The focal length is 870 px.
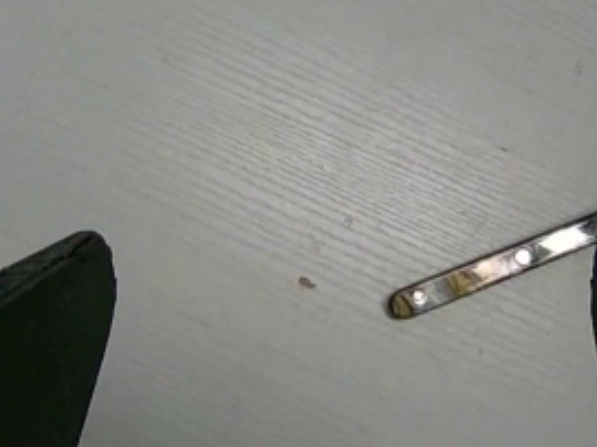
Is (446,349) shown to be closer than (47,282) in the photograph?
No

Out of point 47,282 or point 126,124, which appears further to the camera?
point 126,124

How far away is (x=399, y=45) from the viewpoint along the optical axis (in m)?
0.364

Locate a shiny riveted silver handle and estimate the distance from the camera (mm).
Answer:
(540, 252), 357 mm

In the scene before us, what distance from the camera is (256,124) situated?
354 millimetres

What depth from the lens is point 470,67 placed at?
1.201ft

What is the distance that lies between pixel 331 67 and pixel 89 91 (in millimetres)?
98

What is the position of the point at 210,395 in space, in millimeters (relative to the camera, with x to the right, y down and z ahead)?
(-33, 65, 343)

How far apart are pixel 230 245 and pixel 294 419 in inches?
2.84

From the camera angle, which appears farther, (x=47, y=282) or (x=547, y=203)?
(x=547, y=203)

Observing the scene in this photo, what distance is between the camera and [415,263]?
35.5 cm

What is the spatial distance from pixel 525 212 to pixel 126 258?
16.4 cm

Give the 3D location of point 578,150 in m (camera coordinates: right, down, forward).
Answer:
(0.122, -0.032, 0.367)

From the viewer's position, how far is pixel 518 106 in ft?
1.203

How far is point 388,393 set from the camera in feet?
1.146

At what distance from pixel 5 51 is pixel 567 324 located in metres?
0.254

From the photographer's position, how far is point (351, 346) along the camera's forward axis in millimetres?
350

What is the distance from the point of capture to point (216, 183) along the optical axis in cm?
35.1
